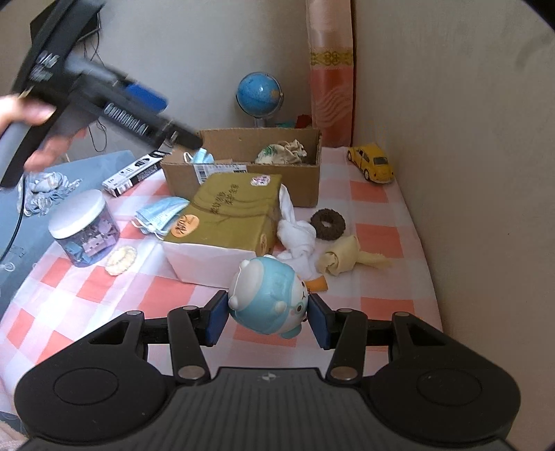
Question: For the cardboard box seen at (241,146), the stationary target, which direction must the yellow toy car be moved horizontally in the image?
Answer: left

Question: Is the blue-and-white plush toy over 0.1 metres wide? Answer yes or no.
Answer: No

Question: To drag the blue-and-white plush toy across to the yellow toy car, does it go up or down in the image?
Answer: up

